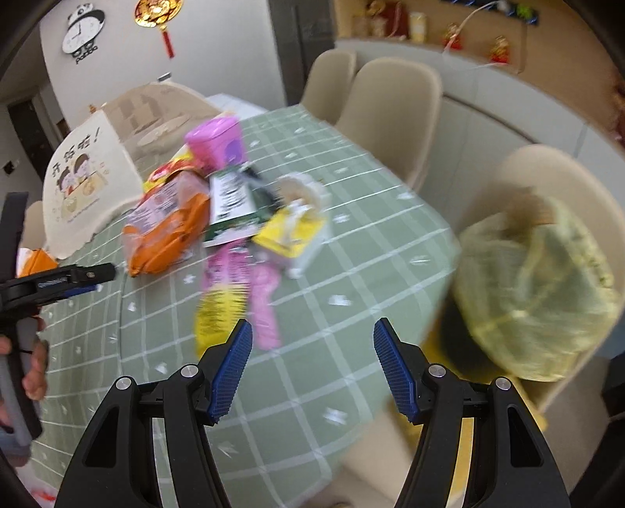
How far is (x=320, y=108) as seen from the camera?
3.764 ft

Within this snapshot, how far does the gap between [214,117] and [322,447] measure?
777mm

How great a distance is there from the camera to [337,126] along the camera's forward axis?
3.039ft

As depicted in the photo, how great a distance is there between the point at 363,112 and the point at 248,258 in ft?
2.789

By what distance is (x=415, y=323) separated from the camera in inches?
8.04

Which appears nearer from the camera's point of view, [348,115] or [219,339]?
[219,339]

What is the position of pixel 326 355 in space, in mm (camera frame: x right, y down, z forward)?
(11, 80, 197)

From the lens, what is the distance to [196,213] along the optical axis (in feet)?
0.842

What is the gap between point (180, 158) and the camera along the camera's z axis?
40.4cm

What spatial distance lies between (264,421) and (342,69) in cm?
128.3

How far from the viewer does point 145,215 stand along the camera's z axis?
280 mm

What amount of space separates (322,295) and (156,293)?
0.671 ft

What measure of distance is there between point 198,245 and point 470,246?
1.186 feet

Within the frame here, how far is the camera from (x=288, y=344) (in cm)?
20.6

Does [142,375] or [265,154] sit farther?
[265,154]

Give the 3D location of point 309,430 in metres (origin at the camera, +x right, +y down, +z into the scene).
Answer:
(-0.003, 0.135, 0.160)

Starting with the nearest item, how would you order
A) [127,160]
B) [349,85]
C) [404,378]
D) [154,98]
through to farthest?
[404,378] → [127,160] → [154,98] → [349,85]

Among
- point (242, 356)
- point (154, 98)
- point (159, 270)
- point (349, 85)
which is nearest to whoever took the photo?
point (242, 356)

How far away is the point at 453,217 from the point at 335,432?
3.519ft

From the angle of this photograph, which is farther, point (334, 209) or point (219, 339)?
point (334, 209)

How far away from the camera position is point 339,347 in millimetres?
199

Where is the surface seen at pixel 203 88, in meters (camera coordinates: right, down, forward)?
(-0.869, -1.373, 1.395)

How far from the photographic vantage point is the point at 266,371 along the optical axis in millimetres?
193
